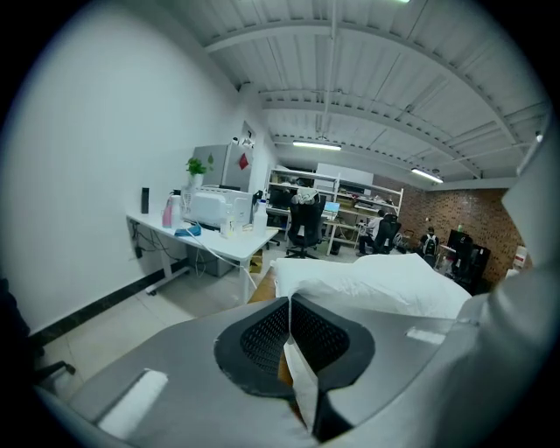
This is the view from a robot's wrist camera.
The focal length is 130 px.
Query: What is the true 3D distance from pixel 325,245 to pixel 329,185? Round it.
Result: 3.2 m
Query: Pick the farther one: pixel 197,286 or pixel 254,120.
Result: pixel 254,120
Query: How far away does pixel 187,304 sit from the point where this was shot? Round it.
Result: 0.9 m
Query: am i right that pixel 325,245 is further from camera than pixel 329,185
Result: no
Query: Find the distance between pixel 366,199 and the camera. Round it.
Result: 3.3 m
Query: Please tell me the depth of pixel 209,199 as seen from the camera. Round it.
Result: 0.7 m
